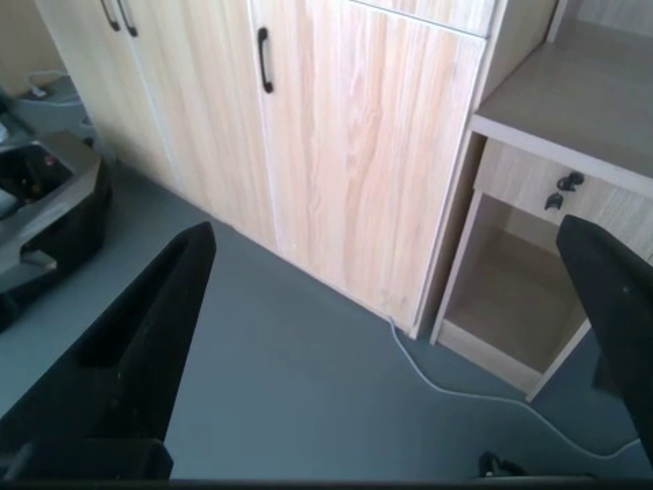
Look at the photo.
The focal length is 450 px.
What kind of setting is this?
It is an indoor room with wooden furniture standing on a smooth grey floor.
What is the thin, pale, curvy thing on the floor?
It is a cable.
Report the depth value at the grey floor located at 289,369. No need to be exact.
106 cm
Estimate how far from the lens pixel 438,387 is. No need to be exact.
103 cm
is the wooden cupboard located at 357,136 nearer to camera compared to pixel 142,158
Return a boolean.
true
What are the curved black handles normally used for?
They are used for pulling the cupboard doors open.
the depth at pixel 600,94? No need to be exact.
69 cm
